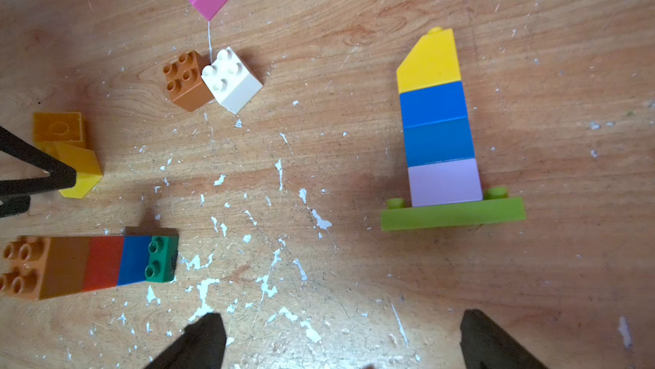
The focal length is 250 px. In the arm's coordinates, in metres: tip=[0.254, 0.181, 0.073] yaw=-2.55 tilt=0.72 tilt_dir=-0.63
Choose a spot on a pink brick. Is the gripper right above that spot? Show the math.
Pink brick: pixel (443, 183)
Spot straight below the gripper: (371, 292)
Offset right in the image: about 0.042 m
Offset up in the image: about 0.055 m
Image right, in the arm's axes = (cos(yaw), sin(yaw)) = (cos(-2.55), sin(-2.55)) = (-0.830, -0.558)
Image up, in the arm's axes = (-sin(yaw), cos(yaw)) = (0.558, -0.830)
Move = offset right * image right + offset up * image up = 0.042 * (-0.830, -0.558) + 0.055 * (0.558, -0.830) = (-0.004, -0.069) m
New position = tip + move = (0.254, 0.181) + (-0.004, -0.069) = (0.250, 0.112) m
Distance to move = sqrt((-0.004)^2 + (-0.069)^2) = 0.069 m
Lined up (within 0.02 m)? 0.069 >= 0.02, so no
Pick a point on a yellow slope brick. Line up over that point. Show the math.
Yellow slope brick: pixel (428, 68)
Spot straight below the gripper: (371, 292)
Offset right in the image: about 0.038 m
Offset up in the image: about 0.114 m
Image right, in the arm's axes = (cos(yaw), sin(yaw)) = (cos(-2.55), sin(-2.55)) = (-0.830, -0.558)
Image up, in the arm's axes = (-sin(yaw), cos(yaw)) = (0.558, -0.830)
Move = offset right * image right + offset up * image up = 0.038 * (-0.830, -0.558) + 0.114 * (0.558, -0.830) = (0.032, -0.116) m
New position = tip + move = (0.254, 0.181) + (0.032, -0.116) = (0.286, 0.065) m
Distance to move = sqrt(0.032^2 + (-0.116)^2) = 0.120 m
Lined up to begin with (within 0.02 m)? 0.120 >= 0.02, so no
